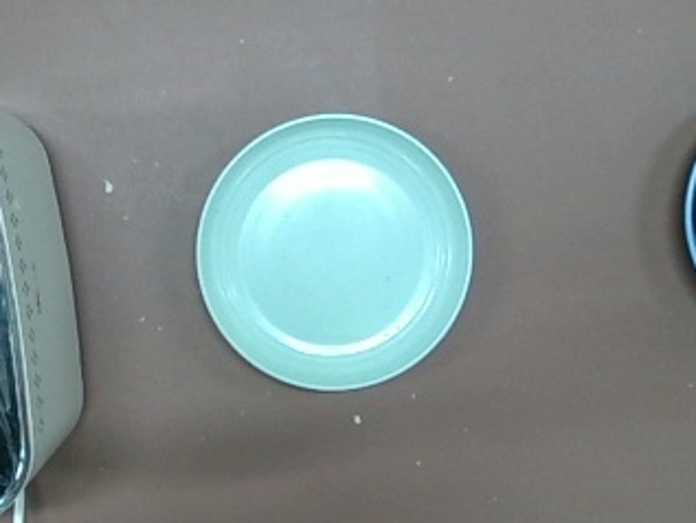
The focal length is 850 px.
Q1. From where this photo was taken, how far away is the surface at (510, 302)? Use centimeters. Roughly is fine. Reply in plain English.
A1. The surface at (510, 302) sits 65 cm from the camera.

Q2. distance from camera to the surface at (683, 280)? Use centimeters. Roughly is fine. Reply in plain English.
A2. The depth of the surface at (683, 280) is 67 cm.

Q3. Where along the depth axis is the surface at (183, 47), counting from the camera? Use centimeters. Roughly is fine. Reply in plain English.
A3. From where the picture was taken, the surface at (183, 47) is about 62 cm away.

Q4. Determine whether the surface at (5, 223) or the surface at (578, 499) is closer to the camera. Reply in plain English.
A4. In this photo, of the surface at (5, 223) and the surface at (578, 499), the one closer to the camera is the surface at (5, 223).

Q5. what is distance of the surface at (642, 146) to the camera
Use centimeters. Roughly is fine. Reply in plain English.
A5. The depth at the surface at (642, 146) is 66 cm.

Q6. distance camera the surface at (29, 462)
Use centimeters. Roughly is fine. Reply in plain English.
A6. The picture puts the surface at (29, 462) at a depth of 44 cm.

